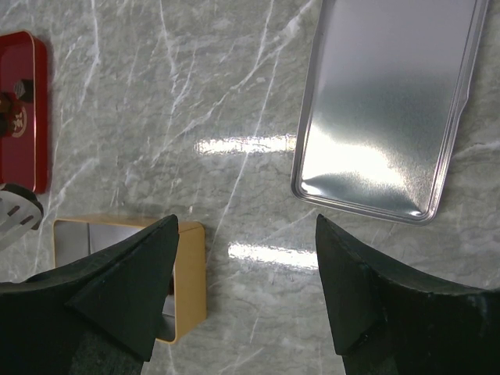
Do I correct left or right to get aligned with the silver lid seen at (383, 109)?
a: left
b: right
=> b: right
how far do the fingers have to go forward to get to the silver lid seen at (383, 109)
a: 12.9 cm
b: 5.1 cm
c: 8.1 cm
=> a: 12.9 cm
